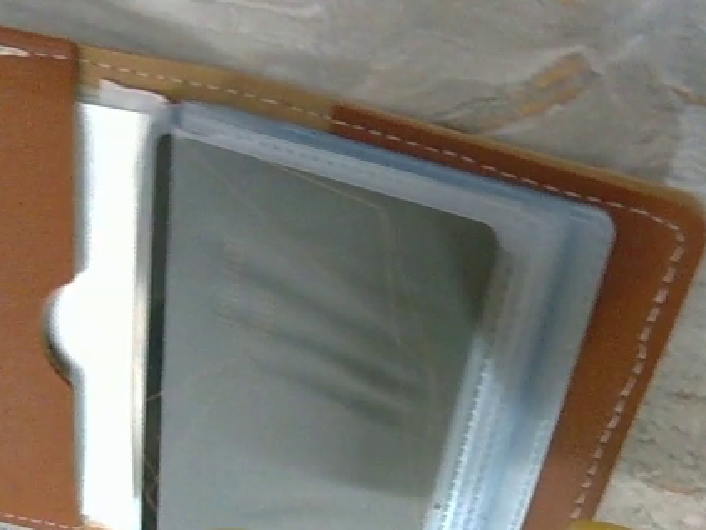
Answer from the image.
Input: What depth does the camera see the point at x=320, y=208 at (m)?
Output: ~0.095 m
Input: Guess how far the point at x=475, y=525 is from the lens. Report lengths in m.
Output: ~0.102 m
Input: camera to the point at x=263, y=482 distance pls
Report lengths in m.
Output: ~0.113 m
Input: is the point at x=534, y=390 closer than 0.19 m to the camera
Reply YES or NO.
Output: YES
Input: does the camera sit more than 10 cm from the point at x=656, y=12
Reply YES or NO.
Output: NO
